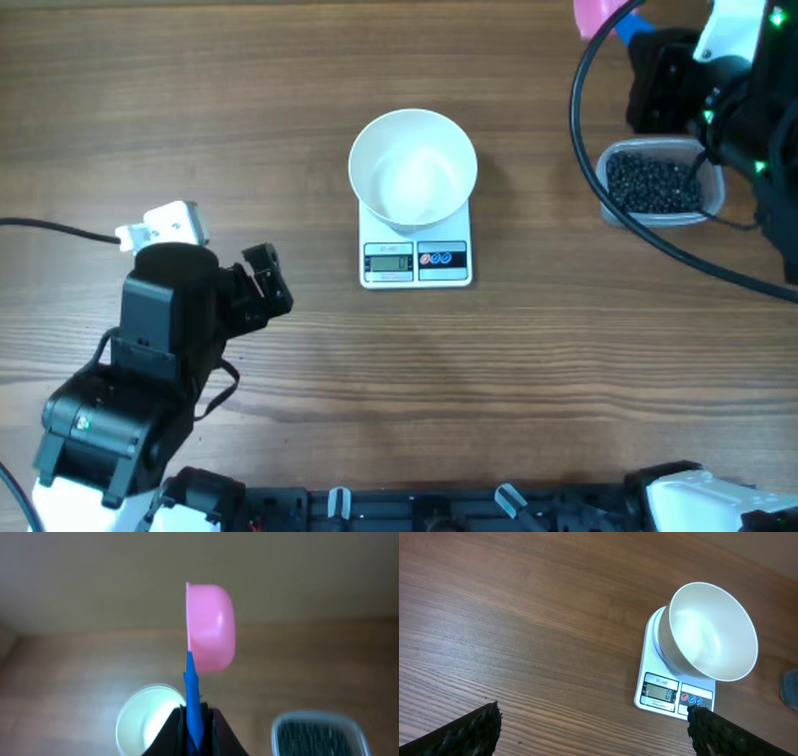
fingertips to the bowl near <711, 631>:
14.6 inches
